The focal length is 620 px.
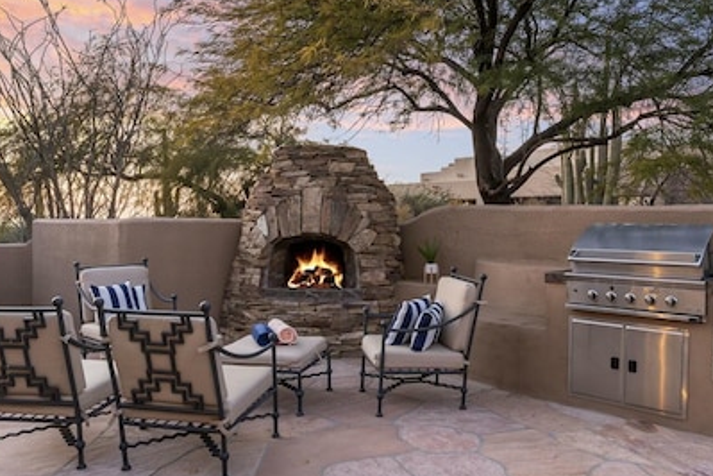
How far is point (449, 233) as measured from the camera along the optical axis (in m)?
7.44

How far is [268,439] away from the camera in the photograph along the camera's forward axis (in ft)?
13.9

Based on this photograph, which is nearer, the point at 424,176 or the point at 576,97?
the point at 576,97

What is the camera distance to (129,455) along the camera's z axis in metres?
4.01

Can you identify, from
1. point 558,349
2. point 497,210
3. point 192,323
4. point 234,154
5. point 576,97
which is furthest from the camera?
point 234,154

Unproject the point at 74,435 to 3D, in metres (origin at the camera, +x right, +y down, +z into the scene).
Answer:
(-1.84, 1.30, 4.25)

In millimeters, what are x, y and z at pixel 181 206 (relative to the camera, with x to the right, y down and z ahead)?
(-3218, -580, 11871)

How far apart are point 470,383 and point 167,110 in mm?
7933

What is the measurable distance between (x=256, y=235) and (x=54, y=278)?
2373mm

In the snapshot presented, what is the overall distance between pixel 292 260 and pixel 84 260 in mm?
2277

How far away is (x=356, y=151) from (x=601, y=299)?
377 centimetres

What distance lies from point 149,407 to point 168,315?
60 cm

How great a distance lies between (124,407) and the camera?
368 centimetres

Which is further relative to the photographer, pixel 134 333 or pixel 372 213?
pixel 372 213

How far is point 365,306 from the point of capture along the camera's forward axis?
23.2 feet

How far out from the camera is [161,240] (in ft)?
23.1

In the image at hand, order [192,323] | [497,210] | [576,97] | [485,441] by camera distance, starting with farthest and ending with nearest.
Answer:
[576,97], [497,210], [485,441], [192,323]

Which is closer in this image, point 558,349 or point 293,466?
point 293,466

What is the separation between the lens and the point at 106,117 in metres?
9.72

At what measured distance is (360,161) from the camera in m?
7.48

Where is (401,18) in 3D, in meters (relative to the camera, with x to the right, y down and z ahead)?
(0.55, -2.64, 7.51)

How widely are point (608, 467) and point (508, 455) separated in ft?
1.98

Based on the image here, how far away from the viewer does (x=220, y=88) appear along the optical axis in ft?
27.2
